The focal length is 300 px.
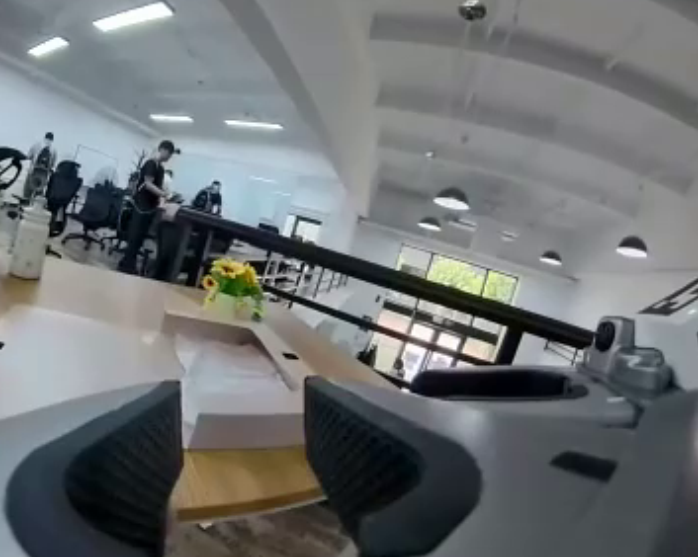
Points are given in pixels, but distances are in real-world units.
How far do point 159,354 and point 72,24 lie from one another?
19.454 feet

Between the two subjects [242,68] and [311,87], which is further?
[242,68]

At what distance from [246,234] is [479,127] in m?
4.674

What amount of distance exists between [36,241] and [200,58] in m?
5.023

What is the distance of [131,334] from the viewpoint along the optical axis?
18.05 inches

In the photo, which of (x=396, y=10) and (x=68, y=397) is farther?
(x=396, y=10)

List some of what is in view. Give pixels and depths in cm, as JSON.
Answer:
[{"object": "box", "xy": [254, 396], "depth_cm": 37.6}]

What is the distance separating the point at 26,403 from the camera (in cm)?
19.6

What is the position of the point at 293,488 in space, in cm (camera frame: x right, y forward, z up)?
(-4.8, 31.6, -24.5)

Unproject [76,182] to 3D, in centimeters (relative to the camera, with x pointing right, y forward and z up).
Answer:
(-269.5, 207.2, 94.4)

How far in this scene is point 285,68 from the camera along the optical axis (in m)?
1.774

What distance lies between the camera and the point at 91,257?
2817 millimetres

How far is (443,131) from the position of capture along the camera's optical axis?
4937mm

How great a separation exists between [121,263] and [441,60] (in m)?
4.860

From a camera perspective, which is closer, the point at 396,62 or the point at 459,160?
the point at 396,62

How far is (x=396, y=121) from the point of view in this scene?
4956 mm

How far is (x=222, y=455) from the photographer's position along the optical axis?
1.022 ft

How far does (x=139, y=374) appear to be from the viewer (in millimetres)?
366
